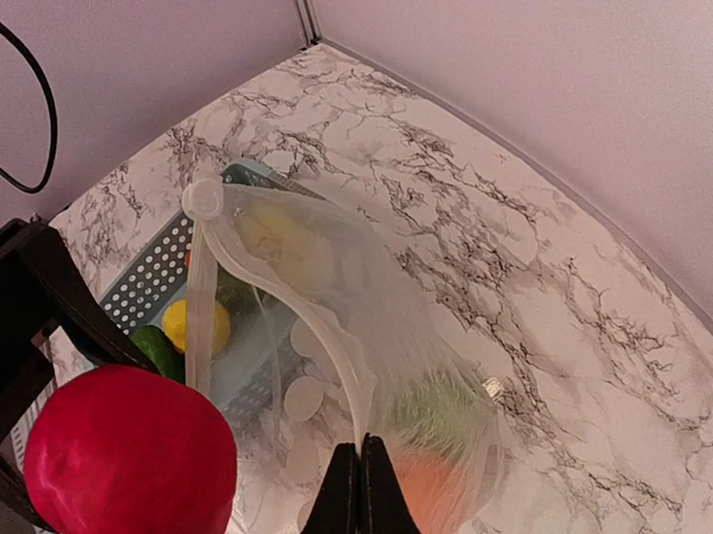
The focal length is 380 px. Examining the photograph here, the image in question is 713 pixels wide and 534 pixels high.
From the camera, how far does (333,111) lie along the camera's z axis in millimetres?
580

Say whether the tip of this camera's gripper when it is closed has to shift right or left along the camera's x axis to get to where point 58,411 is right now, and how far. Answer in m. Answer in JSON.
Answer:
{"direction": "left", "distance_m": 0.080}

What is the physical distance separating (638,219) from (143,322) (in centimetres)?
61.8

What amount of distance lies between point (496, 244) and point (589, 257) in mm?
115

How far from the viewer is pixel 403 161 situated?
0.50m

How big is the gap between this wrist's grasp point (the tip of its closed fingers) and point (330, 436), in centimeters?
27.5

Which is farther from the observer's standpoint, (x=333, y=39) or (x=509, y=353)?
(x=333, y=39)

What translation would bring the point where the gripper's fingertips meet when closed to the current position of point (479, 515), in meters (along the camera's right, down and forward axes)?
(0.117, 0.173, 0.185)

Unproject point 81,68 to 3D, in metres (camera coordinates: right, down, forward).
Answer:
(-0.484, -0.357, 0.520)

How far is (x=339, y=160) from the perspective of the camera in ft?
1.70

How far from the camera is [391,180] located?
1.586 feet

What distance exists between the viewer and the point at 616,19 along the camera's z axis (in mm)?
247

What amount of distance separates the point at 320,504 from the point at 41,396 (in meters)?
0.57

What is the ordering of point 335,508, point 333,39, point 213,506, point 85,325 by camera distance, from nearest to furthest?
point 335,508 < point 213,506 < point 85,325 < point 333,39

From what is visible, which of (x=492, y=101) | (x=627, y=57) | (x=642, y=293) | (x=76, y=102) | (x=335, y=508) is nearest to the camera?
(x=335, y=508)

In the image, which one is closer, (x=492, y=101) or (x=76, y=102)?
(x=492, y=101)

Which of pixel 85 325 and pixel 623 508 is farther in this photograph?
pixel 623 508

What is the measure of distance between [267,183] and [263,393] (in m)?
0.23

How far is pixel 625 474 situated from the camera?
10.26 inches

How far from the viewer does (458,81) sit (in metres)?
0.51

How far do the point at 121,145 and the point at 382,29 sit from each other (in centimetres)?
56.0

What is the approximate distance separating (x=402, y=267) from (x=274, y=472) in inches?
9.98

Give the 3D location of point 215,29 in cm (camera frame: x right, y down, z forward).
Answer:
(-26.5, -47.2, 64.2)

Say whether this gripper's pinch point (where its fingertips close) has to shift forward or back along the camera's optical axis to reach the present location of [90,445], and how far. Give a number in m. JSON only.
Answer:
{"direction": "back", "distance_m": 0.020}

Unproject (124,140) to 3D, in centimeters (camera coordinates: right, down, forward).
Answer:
(-46.2, -25.5, 67.5)

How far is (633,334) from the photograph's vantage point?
0.33 meters

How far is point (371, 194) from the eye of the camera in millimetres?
479
